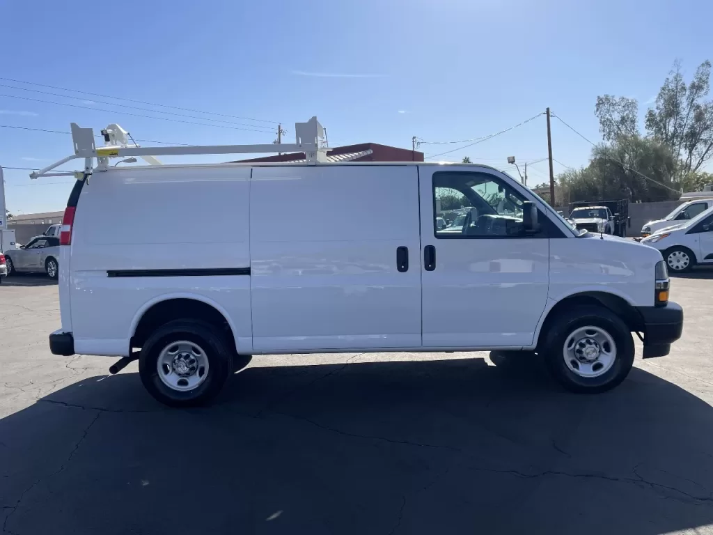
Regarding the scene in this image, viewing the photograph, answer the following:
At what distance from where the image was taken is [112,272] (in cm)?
526

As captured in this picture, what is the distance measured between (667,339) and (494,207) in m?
2.10

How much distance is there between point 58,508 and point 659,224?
18.8m

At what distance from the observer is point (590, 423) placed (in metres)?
4.78

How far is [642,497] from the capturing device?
3.56 m

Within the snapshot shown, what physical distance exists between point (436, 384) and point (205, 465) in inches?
108

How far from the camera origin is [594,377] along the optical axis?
217 inches

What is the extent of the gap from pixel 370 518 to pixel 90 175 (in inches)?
159

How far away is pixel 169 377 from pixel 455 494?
3060 mm

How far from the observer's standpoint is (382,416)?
5090 millimetres

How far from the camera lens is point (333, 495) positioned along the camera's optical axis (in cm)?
369

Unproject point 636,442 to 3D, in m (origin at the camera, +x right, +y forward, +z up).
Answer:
(2.17, 4.37, -1.36)

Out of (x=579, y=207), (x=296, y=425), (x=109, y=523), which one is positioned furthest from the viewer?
(x=579, y=207)

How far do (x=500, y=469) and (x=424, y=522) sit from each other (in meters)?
0.91

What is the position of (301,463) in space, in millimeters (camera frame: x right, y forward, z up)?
(-410, 4176, -1453)

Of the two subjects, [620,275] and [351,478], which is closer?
[351,478]

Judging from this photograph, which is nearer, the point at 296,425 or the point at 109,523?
the point at 109,523

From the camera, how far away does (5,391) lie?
6105mm

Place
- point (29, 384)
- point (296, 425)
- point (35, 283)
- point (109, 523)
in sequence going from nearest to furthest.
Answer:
point (109, 523) → point (296, 425) → point (29, 384) → point (35, 283)

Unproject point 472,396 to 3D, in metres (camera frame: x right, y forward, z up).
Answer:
(1.16, 5.63, -1.28)

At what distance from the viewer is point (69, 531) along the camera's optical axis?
3.33m

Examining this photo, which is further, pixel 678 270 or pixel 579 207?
pixel 579 207

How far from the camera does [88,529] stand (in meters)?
3.35
